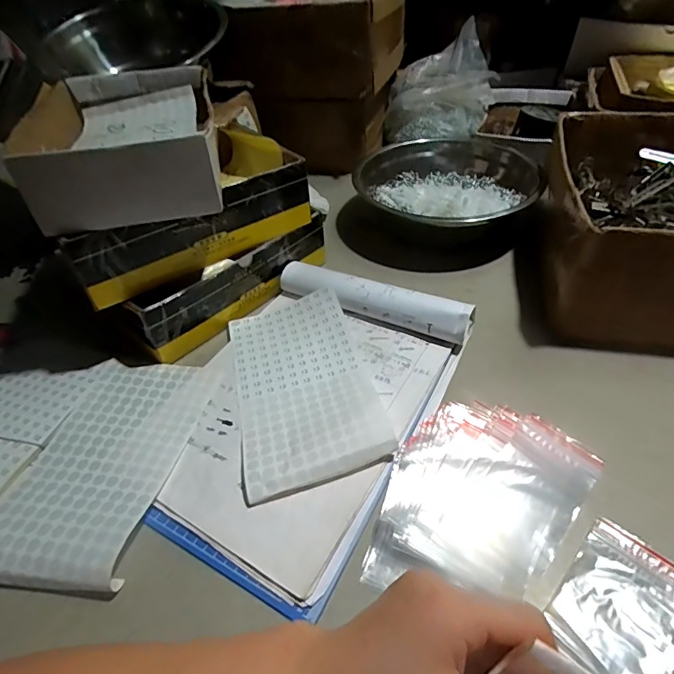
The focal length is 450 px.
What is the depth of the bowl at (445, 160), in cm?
62.0
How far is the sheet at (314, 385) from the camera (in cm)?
42.7
